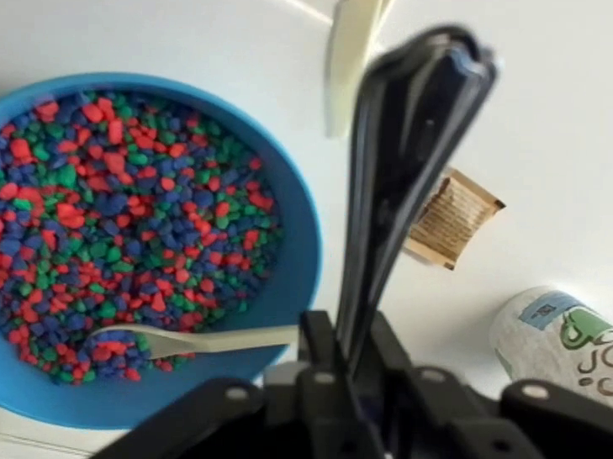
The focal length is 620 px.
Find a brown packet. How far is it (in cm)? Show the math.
Location: (463, 205)
Edge pixels: (428, 260), (478, 184)
Apparent size = √((478 - 428)² + (260 - 184)²) = 91 px
Actual size ≈ 4.9 cm
Distance = focal length · actual size / apparent size = 620 · 4.9 / 91 = 33.4 cm
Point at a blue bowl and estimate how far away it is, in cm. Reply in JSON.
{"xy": [105, 405], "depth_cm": 31.2}
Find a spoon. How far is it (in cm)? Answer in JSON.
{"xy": [168, 342], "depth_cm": 30.4}
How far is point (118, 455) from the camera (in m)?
0.101
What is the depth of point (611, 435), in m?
0.106
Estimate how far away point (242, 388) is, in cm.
12.1
